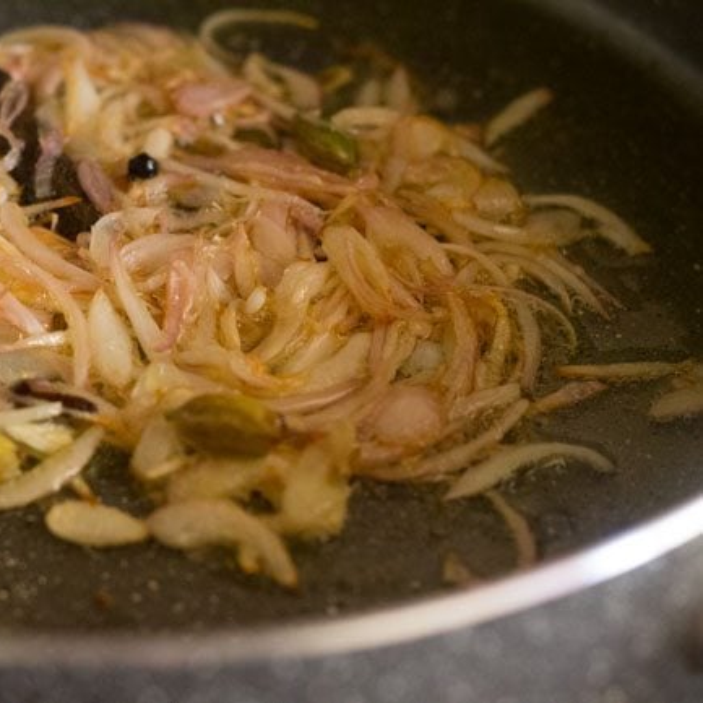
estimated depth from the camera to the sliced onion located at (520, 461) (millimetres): 258
